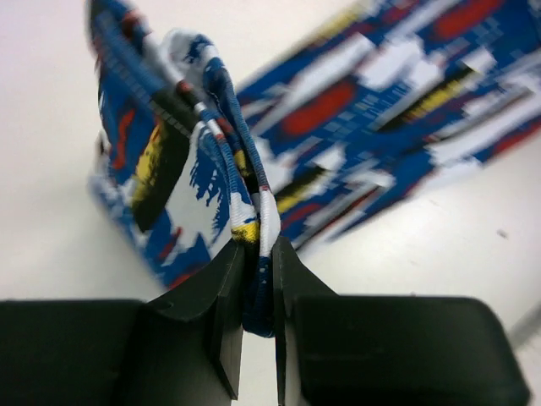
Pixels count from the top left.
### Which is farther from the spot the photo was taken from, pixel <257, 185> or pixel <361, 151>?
pixel <361, 151>

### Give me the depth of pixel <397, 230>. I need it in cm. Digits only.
39.5

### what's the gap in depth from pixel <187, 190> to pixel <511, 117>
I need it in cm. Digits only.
23.9

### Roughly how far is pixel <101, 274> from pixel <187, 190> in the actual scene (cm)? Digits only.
23.0

